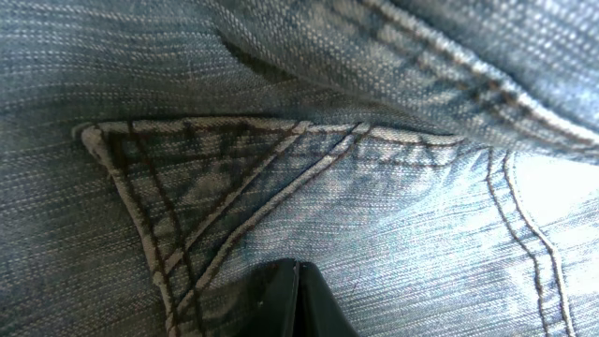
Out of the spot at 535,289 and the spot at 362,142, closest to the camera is the spot at 362,142.
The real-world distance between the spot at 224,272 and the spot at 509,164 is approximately 4 inches.
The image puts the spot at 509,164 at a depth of 4 inches.
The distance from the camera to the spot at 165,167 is 3 inches.
